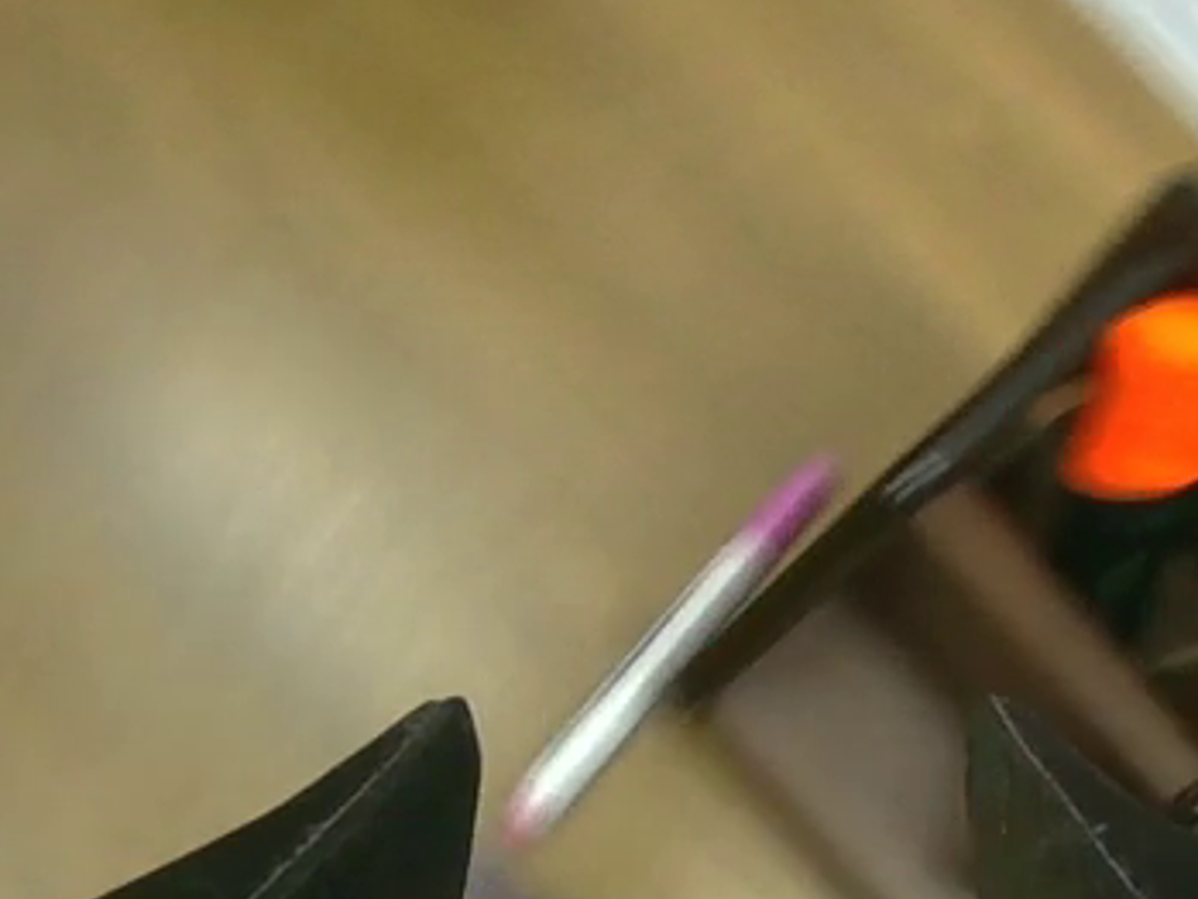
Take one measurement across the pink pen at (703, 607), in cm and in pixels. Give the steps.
Actual size ~ 12.6 cm
Edge pixels: (509, 834), (829, 462)
Apparent size = sqrt((829 - 509)**2 + (834 - 462)**2) = 491 px
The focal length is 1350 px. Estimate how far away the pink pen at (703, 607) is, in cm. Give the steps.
Distance = focal length * actual size / apparent size = 1350 * 12.6 / 491 = 34.6 cm
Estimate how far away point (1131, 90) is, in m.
0.41
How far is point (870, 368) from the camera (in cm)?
37.5
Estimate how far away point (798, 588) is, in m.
0.26
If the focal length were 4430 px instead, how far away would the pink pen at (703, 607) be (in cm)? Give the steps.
Distance = focal length * actual size / apparent size = 4430 * 12.6 / 491 = 113.7 cm
